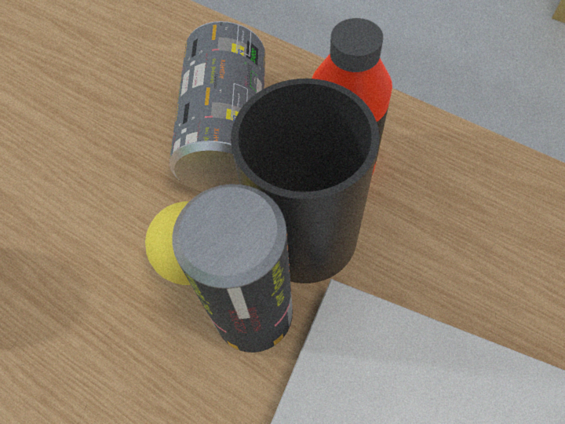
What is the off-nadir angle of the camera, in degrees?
28
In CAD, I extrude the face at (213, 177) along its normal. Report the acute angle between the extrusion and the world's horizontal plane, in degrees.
0
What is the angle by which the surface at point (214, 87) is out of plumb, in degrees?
88
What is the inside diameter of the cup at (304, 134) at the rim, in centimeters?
7.1
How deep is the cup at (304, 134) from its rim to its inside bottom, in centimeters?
11.8
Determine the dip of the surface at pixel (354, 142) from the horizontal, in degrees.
90
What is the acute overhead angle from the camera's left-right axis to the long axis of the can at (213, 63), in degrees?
89
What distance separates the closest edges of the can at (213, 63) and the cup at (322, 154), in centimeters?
0.9
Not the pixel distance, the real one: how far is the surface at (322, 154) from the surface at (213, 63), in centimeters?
10.8
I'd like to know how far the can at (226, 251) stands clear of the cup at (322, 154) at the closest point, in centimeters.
0.5
